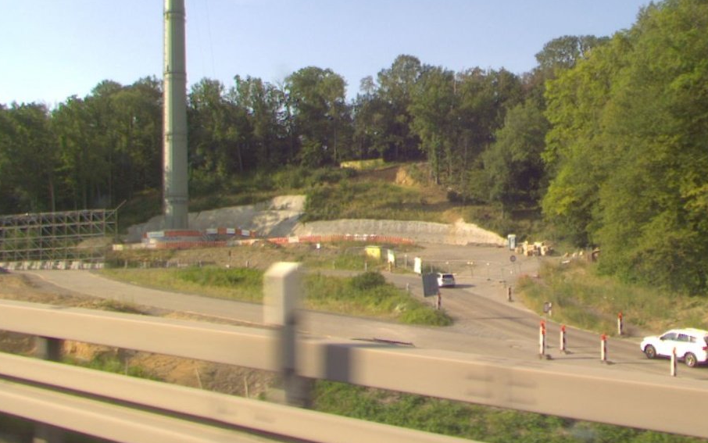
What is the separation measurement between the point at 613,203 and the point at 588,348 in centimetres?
1277

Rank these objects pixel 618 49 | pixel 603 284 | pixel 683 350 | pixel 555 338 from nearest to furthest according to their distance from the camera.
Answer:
pixel 683 350 → pixel 555 338 → pixel 603 284 → pixel 618 49

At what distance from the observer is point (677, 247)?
47.0m

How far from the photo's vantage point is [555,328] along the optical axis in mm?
50428

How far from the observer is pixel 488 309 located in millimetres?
61096

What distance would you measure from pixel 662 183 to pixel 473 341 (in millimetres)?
18321

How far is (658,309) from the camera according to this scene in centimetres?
5129

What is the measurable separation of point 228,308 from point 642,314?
3279 centimetres

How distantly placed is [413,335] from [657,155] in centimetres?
1926

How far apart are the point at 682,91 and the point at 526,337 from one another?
18870 mm

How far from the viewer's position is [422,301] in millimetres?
61856

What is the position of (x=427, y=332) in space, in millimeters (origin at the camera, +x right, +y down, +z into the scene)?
(4867, 6919, 49861)

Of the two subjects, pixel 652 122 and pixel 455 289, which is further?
pixel 455 289

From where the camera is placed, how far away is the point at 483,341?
1804 inches

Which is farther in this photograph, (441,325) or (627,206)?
(627,206)

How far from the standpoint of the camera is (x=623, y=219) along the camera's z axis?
55188 millimetres

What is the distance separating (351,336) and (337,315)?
9944 millimetres

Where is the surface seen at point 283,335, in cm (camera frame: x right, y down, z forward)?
(-435, 703, 5059)

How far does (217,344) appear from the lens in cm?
4818

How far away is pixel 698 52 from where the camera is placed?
46345mm

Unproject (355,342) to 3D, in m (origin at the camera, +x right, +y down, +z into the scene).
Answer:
(0.23, 6.42, 43.01)

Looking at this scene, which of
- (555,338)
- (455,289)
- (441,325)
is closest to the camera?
(555,338)

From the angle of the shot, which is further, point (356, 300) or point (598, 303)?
point (356, 300)
